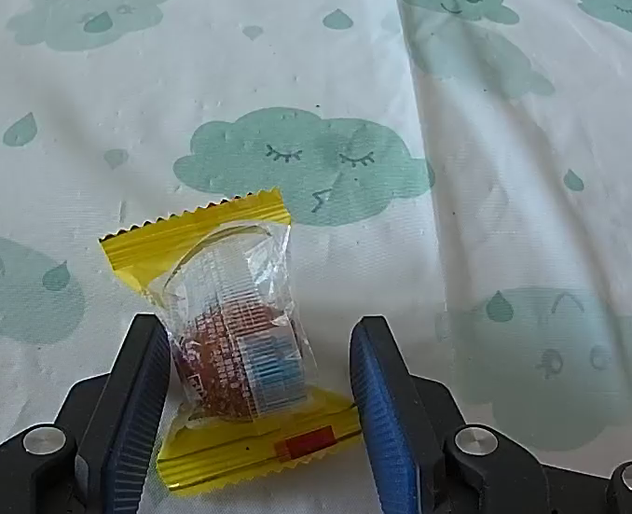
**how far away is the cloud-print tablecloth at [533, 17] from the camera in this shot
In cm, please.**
The camera is 21.9 cm from the cloud-print tablecloth at [533, 17].

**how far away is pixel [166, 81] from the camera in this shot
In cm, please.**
The camera is 17.7 cm from pixel [166, 81].

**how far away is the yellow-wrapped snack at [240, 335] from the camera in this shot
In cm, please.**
The camera is 10.7 cm from the yellow-wrapped snack at [240, 335].

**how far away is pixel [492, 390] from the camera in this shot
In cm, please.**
The camera is 13.0 cm from pixel [492, 390].

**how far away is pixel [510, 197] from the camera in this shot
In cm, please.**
The camera is 16.3 cm from pixel [510, 197].

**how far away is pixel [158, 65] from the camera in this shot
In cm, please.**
The camera is 18.2 cm from pixel [158, 65].

